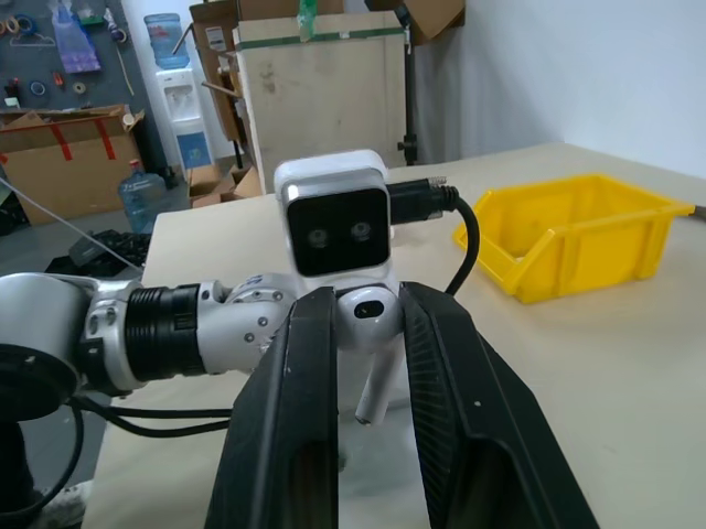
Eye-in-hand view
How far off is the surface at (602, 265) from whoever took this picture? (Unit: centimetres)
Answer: About 37.2 cm.
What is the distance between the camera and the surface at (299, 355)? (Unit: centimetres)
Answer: About 6.9 cm.
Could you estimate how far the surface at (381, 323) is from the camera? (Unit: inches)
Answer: About 4.0 in.
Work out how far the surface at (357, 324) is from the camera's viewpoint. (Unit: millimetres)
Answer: About 100 mm.
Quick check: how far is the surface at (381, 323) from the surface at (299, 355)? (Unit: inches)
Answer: About 1.4 in.
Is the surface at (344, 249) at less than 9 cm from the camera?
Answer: No.
